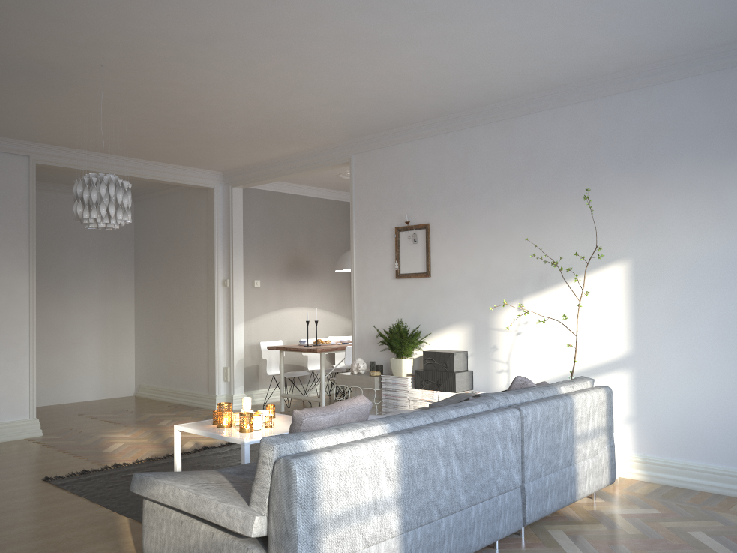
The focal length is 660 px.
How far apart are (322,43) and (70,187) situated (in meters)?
5.74

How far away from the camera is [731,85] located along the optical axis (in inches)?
165

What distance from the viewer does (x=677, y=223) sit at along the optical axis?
14.4ft

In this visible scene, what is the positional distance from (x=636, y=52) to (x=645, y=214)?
1062mm

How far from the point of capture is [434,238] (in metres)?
5.77

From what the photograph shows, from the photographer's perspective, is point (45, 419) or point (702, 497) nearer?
point (702, 497)

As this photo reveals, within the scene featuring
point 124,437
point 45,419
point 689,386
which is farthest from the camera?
point 45,419

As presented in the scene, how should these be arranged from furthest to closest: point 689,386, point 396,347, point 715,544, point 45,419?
point 45,419
point 396,347
point 689,386
point 715,544

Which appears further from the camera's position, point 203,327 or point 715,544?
point 203,327

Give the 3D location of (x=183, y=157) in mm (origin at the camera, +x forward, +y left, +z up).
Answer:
(7061, 1959, 1252)

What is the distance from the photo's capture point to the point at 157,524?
2.85 m

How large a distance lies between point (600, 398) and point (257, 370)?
16.7 ft

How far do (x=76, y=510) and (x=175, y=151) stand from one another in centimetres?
386

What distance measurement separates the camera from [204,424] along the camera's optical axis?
13.2 ft

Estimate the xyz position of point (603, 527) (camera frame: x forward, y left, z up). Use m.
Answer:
(3.55, -1.27, -1.35)

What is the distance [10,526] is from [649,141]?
462 cm

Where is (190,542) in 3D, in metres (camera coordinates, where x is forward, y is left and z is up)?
(2.67, 0.72, -1.07)

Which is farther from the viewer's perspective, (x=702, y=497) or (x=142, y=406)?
(x=142, y=406)

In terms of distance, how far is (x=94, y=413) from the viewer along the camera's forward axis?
7665 mm

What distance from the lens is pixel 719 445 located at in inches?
164

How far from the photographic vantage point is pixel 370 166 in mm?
6314

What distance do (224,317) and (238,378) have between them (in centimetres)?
74

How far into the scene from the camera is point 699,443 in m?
4.25
